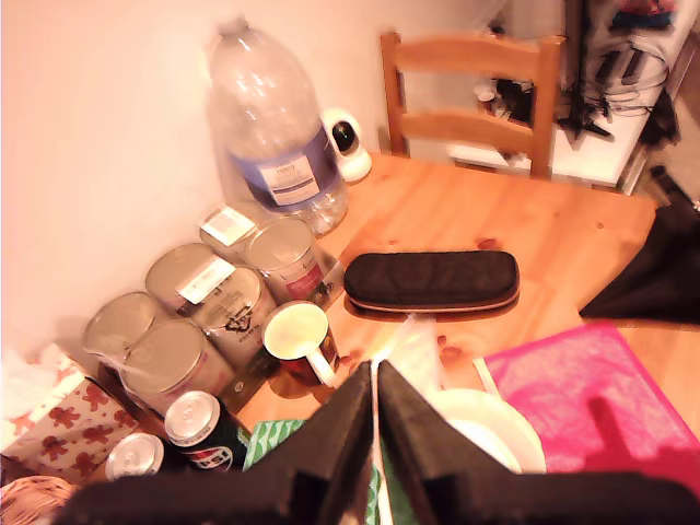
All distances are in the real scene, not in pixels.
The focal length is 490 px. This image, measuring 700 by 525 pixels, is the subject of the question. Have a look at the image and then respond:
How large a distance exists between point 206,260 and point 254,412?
21.4 cm

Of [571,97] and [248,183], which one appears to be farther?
[571,97]

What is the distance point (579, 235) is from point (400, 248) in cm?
25.5

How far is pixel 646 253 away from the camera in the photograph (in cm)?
32.7

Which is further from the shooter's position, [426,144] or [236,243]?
[426,144]

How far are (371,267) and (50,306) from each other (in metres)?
0.421

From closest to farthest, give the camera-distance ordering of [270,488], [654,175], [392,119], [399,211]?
[270,488] < [654,175] < [399,211] < [392,119]

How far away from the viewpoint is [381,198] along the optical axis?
86.9 cm

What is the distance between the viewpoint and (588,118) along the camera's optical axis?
54.18 inches

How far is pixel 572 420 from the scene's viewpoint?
53.1 centimetres

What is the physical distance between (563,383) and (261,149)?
500mm

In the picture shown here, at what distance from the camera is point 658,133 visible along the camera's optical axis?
4.932ft

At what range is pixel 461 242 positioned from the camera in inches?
29.48

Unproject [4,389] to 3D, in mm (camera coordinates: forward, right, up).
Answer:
(575, -410, -141)

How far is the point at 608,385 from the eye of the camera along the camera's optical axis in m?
0.547

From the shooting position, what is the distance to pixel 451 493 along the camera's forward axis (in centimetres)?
6.1

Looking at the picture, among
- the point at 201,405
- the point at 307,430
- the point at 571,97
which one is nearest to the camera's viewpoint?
the point at 307,430

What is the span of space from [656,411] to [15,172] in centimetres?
74.7

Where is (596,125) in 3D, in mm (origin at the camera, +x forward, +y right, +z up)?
(1361, 654, 392)

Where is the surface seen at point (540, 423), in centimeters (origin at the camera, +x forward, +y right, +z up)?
(53.8, 19.8, -16.8)

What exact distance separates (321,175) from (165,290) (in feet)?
0.929

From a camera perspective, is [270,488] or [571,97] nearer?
[270,488]

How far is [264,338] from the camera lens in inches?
24.20
